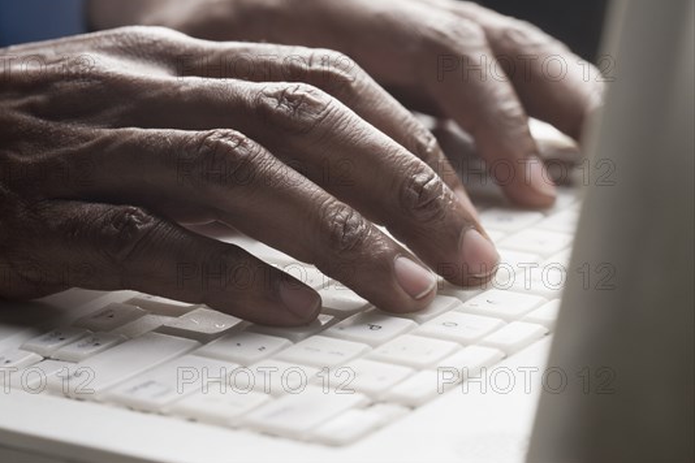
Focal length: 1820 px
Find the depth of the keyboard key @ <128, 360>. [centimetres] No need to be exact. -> The z-distance from the camera to the keyboard key @ <128, 360> is 44 cm.
